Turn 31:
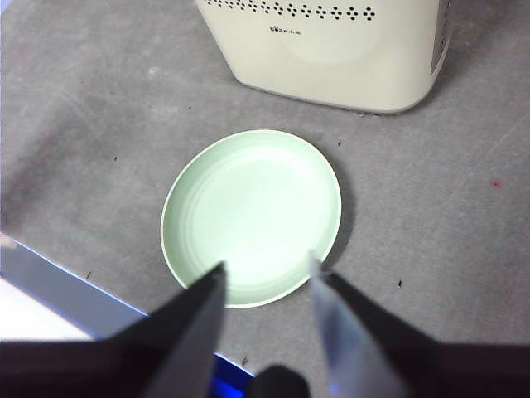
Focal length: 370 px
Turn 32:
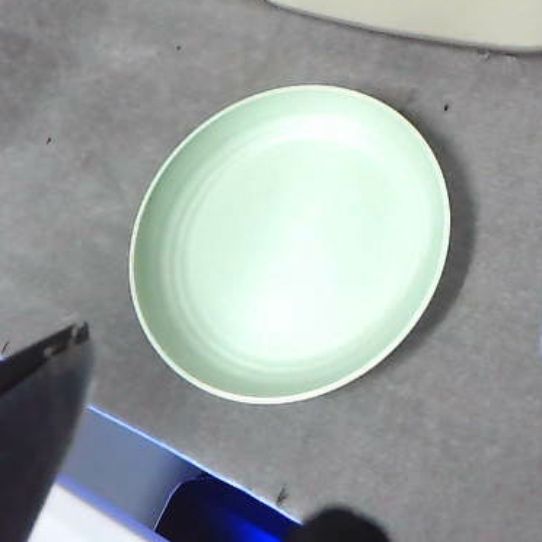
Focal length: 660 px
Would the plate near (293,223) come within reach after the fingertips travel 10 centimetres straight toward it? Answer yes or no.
No

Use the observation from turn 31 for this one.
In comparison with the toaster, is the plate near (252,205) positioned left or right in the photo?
Left

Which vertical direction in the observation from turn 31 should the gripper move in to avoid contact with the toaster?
Down

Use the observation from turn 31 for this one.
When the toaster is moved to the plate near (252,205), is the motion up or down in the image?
Down

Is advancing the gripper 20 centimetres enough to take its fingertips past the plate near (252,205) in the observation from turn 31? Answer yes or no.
No

